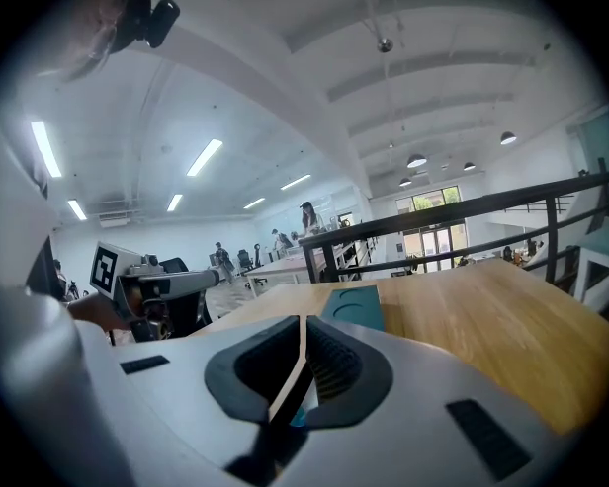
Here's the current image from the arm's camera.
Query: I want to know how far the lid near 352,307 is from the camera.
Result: approximately 37 centimeters
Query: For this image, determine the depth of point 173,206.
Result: approximately 373 centimeters
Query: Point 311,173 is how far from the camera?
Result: approximately 592 centimeters
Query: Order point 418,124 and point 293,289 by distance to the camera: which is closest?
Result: point 293,289
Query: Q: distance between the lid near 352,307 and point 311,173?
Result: approximately 637 centimeters
